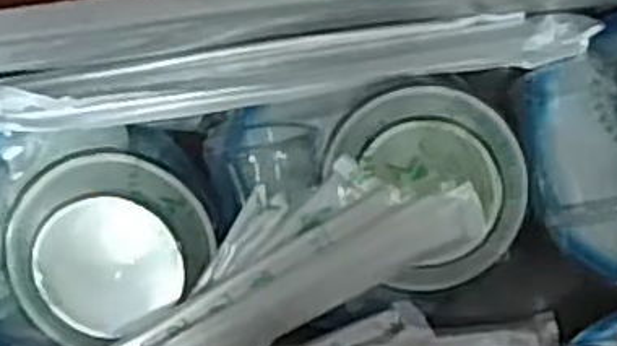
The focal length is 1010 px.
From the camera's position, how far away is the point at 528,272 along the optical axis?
576 mm

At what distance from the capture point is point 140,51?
488 mm

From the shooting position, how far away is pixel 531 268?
0.575m

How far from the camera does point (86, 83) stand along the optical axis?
506 millimetres

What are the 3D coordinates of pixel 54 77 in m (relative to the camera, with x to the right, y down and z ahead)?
(-0.128, -0.048, 0.512)

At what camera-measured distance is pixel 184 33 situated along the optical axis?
0.481 m

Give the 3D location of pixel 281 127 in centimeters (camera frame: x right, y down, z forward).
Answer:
(-1.4, -2.4, 53.7)

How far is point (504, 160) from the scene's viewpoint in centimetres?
49.7

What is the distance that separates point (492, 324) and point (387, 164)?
0.151m

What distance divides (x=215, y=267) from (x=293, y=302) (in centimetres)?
4.3

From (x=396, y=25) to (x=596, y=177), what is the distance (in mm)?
128

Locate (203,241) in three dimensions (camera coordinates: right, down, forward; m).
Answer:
(-0.053, 0.034, 0.507)

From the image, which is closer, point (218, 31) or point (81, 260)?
point (218, 31)

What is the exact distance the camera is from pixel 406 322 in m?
0.539

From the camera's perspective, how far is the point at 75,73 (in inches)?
20.08

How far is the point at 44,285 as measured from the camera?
0.527 metres

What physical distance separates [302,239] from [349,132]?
0.202 ft

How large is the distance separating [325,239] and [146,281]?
12.7 centimetres

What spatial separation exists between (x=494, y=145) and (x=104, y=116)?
199mm

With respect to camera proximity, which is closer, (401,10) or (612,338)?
(401,10)

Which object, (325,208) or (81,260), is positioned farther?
(81,260)
